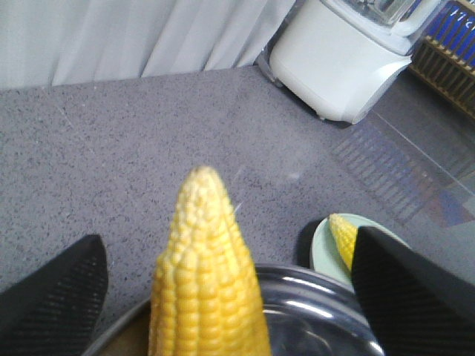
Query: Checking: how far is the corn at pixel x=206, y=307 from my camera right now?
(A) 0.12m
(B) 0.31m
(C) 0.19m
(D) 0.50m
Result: (A)
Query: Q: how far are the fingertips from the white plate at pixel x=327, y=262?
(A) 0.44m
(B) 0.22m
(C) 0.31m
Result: (C)
